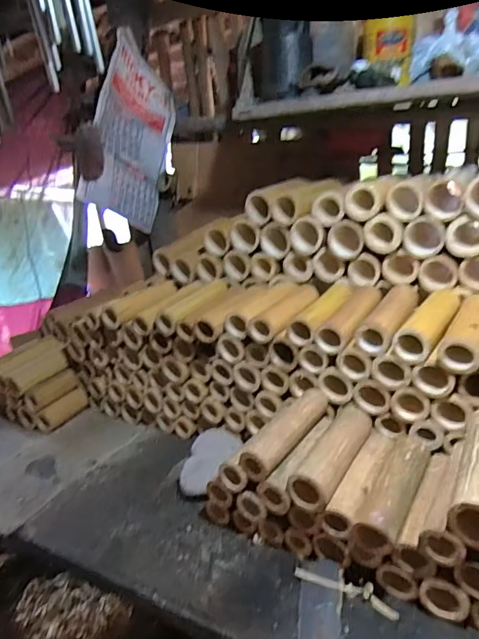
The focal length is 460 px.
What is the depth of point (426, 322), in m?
0.667
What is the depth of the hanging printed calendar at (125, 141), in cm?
114.9
